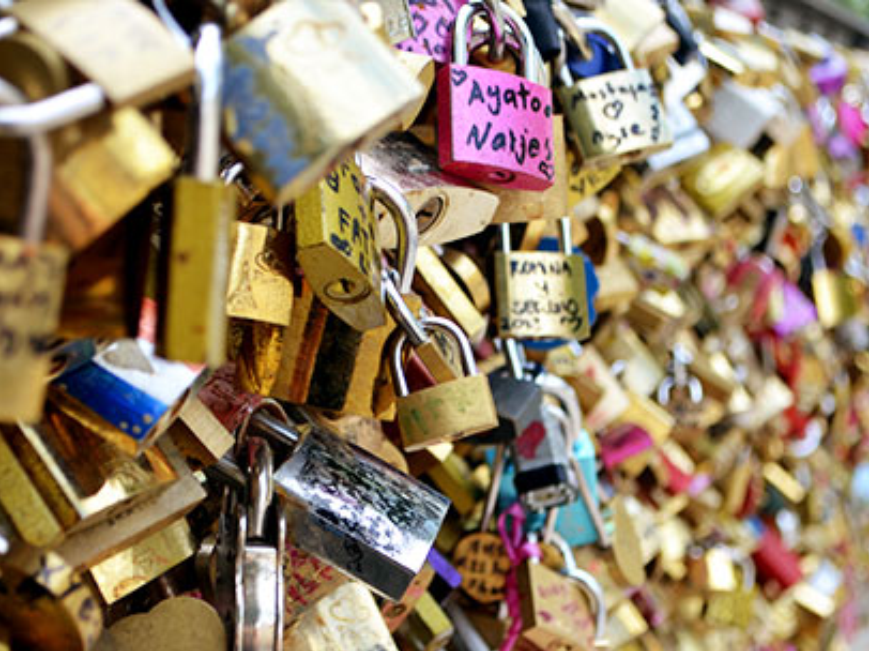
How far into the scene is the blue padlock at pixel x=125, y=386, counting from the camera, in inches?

16.3

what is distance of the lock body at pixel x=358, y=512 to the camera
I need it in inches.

18.6

